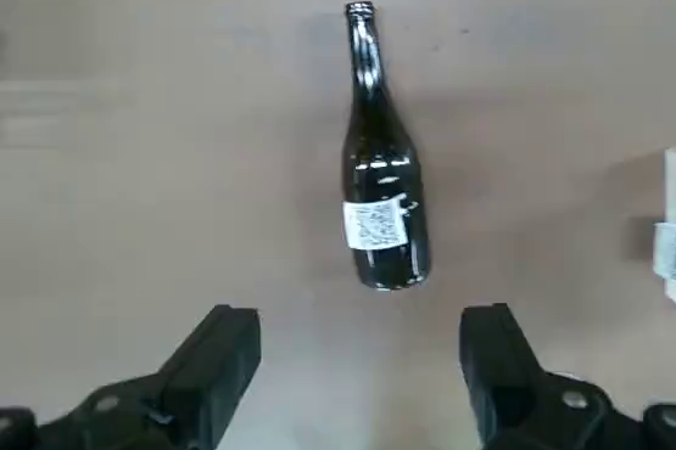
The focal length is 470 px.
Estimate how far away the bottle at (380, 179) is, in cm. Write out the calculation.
Physical size ≈ 29.5 cm
Opposite edges: (361, 1), (392, 290)
Size in pixels = √((392 − 361)² + (290 − 1)²) = 291 px
Distance = focal length × physical size ÷ size in pixels = 470 × 29.5 ÷ 291 = 47.6 cm
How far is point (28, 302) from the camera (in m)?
0.572
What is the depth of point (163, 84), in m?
0.508
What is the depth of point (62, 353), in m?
0.593
